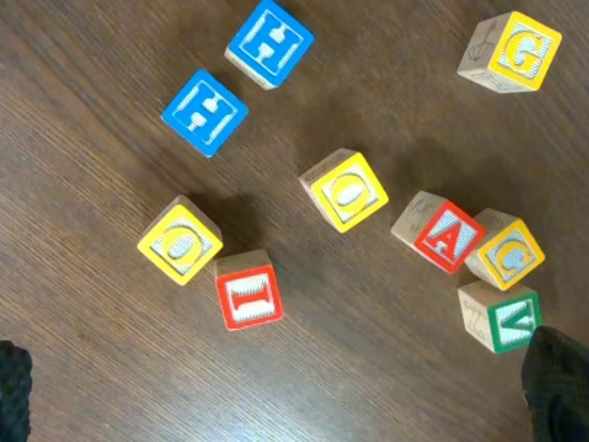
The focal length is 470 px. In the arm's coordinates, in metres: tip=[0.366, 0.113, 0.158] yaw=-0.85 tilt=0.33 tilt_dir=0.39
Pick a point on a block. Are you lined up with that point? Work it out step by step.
Block: at (341, 183)
Going straight down, the gripper lands at: (225, 216)
Offset right in the image ≈ 0.055 m
Offset up in the image ≈ 0.022 m
Image right, in the arm's axes = (cos(yaw), sin(yaw)) = (cos(-0.85), sin(-0.85)) = (0.660, -0.751)
Image up, in the arm's axes = (-sin(yaw), cos(yaw)) = (0.751, 0.660)
Move = offset right × image right + offset up × image up = 0.055 × (0.660, -0.751) + 0.022 × (0.751, 0.660) = (0.053, -0.027) m
New position = tip + move = (0.366, 0.113) + (0.053, -0.027) = (0.419, 0.086) m
Distance to move = √(0.053² + (-0.027)²) = 0.059 m
Lined up (within 0.02 m)? 0.059 ≥ 0.02, so no
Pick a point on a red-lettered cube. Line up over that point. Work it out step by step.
Red-lettered cube: at (434, 227)
Going straight down, the gripper lands at: (225, 216)
Offset right in the image ≈ 0.106 m
Offset up in the image ≈ -0.001 m
Image right, in the arm's axes = (cos(yaw), sin(yaw)) = (cos(-0.85), sin(-0.85)) = (0.660, -0.751)
Image up, in the arm's axes = (-sin(yaw), cos(yaw)) = (0.751, 0.660)
Move = offset right × image right + offset up × image up = 0.106 × (0.660, -0.751) + (-0.001) × (0.751, 0.660) = (0.069, -0.080) m
New position = tip + move = (0.366, 0.113) + (0.069, -0.080) = (0.435, 0.033) m
Distance to move = √(0.069² + (-0.080)²) = 0.106 m
Already lined up (within 0.02 m)? 0.106 ≥ 0.02, so no
